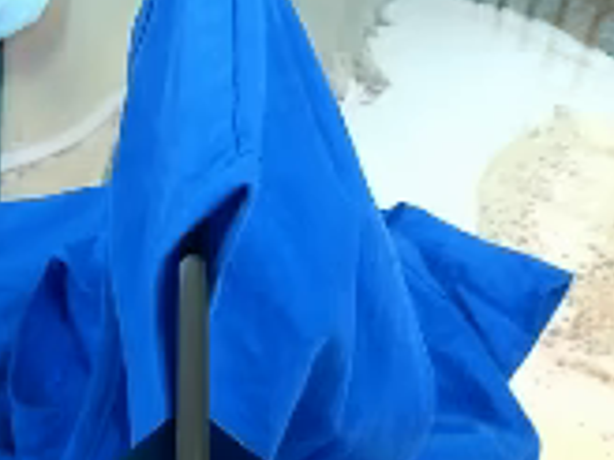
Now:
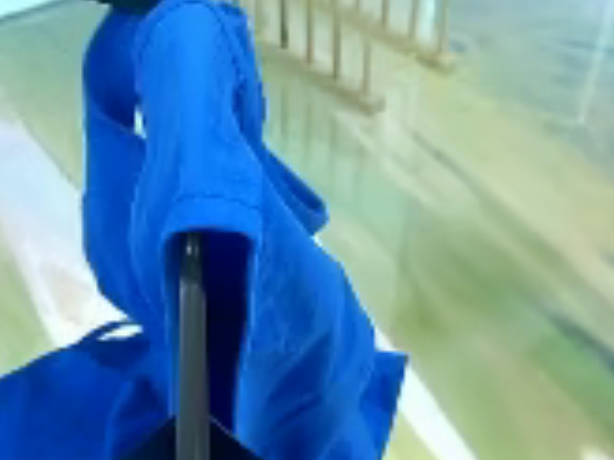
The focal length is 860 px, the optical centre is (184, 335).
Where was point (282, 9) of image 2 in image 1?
out of view
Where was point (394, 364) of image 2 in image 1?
[558, 277]
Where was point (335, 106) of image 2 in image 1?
out of view
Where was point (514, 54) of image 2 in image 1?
out of view
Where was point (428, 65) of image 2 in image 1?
out of view
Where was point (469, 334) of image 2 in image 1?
out of view
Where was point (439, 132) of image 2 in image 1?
out of view
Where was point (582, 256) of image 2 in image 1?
out of view
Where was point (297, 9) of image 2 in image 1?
out of view
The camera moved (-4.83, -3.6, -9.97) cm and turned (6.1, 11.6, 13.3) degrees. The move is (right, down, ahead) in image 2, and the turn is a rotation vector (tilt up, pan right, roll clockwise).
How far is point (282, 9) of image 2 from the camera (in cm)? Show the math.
Same point in image 1: out of view, so can't triangulate
Depth ≈ 100.0 cm
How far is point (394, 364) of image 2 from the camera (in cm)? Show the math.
Same point in image 1: (558, 277)
Lens distortion: small
Without the rotation = (558, 277) rotated by (-6.1, -11.6, -13.3) degrees = (354, 309)
Shift in y = 309 − 364 = -55 px
Pixels from centre = 309 − 335 = -26 px
Depth = (focal length × move down − pixels from centre × move ahead) / shift = (860 × (-3.6) − (-26) × (-9.97)) / (-55) = (-3096 − 259.22) / (-55) = -3355.22 / (-55) = 61.0 cm
